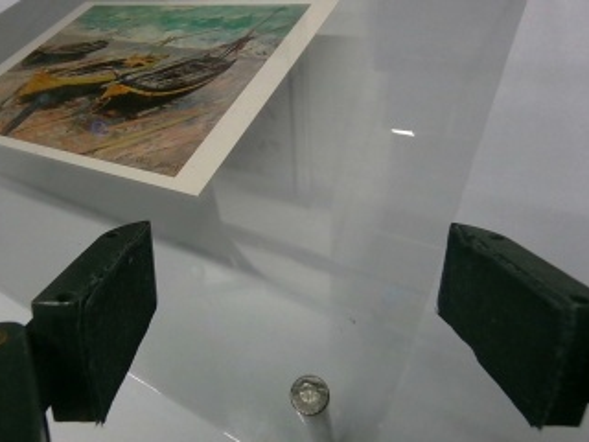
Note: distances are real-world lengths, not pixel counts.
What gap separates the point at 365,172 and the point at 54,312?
136 mm

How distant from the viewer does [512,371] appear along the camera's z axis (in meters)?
0.077

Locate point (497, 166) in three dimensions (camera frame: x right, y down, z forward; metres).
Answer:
(0.078, -0.021, 0.159)

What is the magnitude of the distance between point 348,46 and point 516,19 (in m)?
0.074

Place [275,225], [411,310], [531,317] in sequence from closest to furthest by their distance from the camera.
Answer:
1. [531,317]
2. [411,310]
3. [275,225]

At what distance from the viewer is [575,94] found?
0.537 feet

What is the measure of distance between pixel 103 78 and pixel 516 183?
0.600ft

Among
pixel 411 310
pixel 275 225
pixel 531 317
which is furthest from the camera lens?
pixel 275 225

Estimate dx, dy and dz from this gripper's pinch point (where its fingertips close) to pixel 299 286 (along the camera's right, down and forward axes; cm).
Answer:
(0.2, 1.7, 4.6)

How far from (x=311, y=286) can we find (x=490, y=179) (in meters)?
0.079

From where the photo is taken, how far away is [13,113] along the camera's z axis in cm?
17.8

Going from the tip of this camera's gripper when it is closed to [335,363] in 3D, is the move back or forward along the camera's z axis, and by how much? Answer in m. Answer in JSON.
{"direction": "forward", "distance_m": 0.030}

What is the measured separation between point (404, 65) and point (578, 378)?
0.519 feet

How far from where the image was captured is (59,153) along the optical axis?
0.151 m

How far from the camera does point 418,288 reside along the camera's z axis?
147 millimetres

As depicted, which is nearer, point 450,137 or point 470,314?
point 470,314

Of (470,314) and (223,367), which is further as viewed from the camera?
(223,367)

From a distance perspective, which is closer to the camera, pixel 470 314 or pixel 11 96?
pixel 470 314

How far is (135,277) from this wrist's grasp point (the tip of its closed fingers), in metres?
0.045

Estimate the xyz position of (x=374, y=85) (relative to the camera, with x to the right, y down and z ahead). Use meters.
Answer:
(0.037, -0.063, 0.191)

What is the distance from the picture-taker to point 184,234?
0.183 metres

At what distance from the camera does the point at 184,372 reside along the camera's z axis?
15.5 centimetres

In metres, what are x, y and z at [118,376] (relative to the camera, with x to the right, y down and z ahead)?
(-0.034, 0.030, 0.074)

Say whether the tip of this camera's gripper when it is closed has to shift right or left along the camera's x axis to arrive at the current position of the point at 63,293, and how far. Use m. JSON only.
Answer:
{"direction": "left", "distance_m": 0.038}

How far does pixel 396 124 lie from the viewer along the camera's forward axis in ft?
0.587

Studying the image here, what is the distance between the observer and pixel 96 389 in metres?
0.065

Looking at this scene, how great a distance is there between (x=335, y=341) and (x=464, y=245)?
0.237 feet
